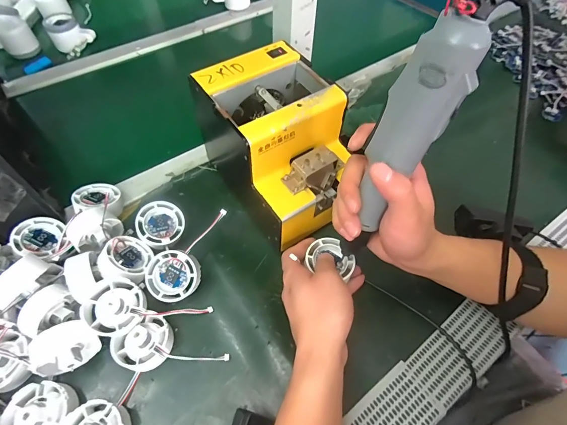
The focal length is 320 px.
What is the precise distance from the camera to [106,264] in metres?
0.342

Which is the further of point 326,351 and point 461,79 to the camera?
point 326,351

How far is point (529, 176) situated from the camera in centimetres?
54.0

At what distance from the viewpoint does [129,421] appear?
0.964 ft

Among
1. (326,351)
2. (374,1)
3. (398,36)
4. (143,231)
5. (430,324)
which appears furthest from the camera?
(398,36)

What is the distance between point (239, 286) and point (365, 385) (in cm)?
16.4

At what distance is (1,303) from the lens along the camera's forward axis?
309 mm

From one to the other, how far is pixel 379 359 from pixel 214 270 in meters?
0.202

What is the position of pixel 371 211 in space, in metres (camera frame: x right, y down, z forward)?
(0.076, -0.001, 0.278)

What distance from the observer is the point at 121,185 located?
0.447m

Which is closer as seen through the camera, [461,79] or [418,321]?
[461,79]

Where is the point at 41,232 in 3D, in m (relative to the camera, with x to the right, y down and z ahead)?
(-0.280, 0.024, 0.371)

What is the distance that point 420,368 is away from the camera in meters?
0.321

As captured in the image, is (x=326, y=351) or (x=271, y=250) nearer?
(x=326, y=351)

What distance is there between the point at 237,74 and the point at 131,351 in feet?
1.005

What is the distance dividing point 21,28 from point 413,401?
87.2 centimetres

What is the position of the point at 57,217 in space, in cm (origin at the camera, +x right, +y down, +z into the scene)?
(-27.7, 0.6, 39.5)

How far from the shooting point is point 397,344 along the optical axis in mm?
332

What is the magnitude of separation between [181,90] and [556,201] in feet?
2.633

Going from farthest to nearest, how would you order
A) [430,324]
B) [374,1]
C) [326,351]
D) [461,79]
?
1. [374,1]
2. [430,324]
3. [326,351]
4. [461,79]

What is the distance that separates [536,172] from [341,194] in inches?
17.77

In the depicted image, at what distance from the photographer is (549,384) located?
0.435 m

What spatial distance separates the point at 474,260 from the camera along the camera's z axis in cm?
28.7
